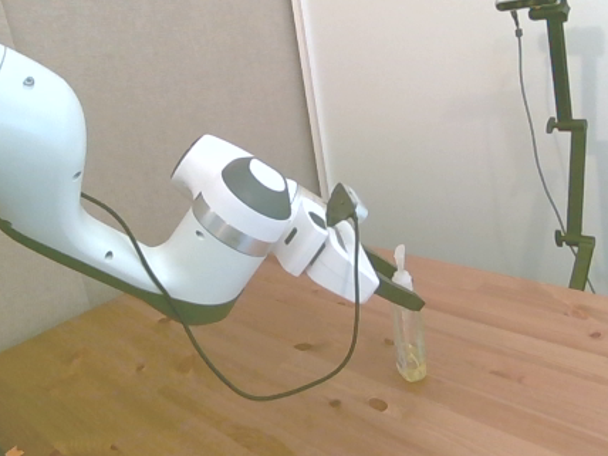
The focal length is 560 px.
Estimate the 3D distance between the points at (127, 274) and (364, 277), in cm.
24.7
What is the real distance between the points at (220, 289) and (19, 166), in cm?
22.7
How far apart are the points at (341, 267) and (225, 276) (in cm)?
13.0
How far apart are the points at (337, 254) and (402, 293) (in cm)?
13.6
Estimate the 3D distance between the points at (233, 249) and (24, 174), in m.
0.20
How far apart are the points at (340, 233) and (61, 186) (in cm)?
35.4
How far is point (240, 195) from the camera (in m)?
0.55
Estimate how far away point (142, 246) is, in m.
0.58
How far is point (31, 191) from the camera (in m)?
0.44
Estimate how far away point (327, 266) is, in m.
0.62
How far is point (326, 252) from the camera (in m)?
0.63
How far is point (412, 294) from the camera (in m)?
0.72
